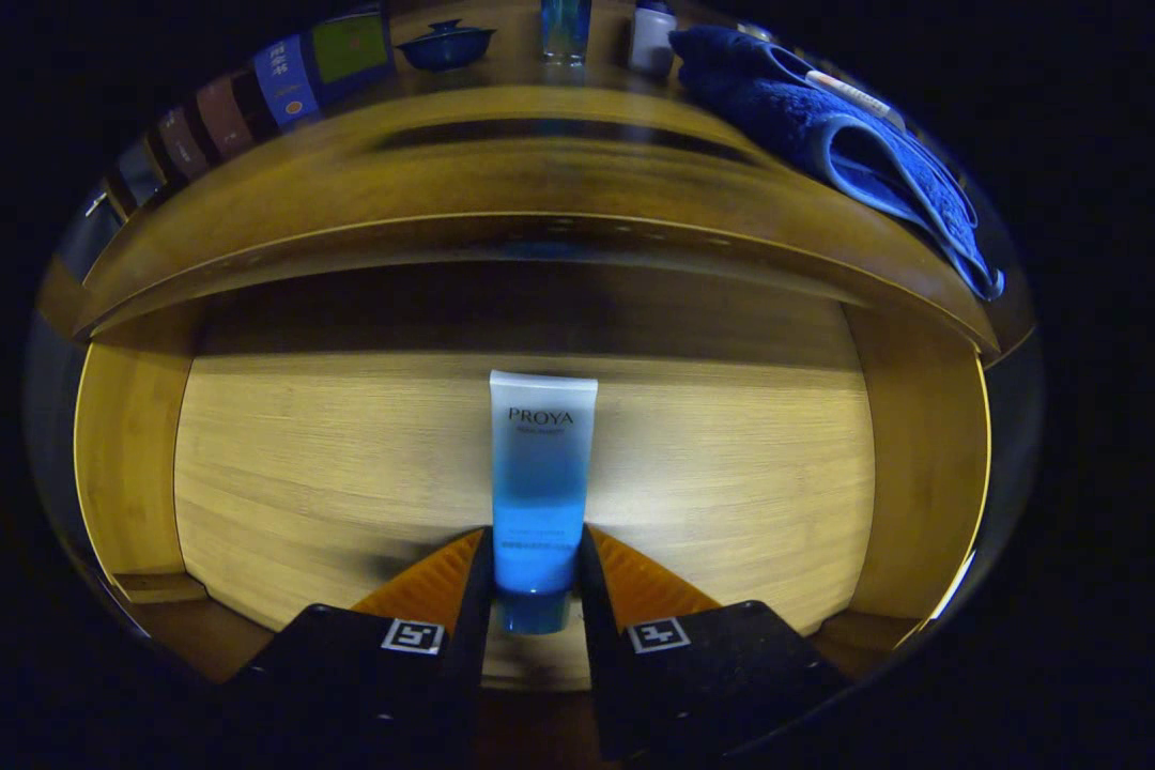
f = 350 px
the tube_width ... 3.5 cm
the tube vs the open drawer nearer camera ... The tube
